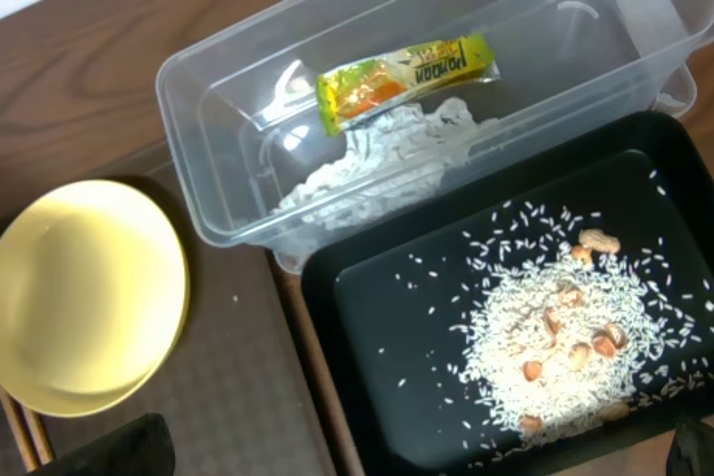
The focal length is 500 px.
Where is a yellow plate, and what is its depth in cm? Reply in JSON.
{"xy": [82, 303], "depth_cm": 41.1}
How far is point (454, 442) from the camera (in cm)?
34.7
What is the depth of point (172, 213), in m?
0.41
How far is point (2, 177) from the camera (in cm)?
44.8
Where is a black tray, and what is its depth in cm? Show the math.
Position in the image: (606, 171)
Edges: (495, 175), (600, 455)
Apparent size = sqrt((600 - 495)**2 + (455 - 175)**2) = 299 px
True size ~ 20.0 cm
Depth = focal length * true size / apparent size = 500 * 20.0 / 299 = 33.4 cm
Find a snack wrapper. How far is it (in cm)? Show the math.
Position in the image: (367, 86)
Edges: (320, 106), (488, 48)
Apparent size = sqrt((488 - 320)**2 + (106 - 48)**2) = 178 px
True size ~ 13.2 cm
Depth = focal length * true size / apparent size = 500 * 13.2 / 178 = 37.1 cm
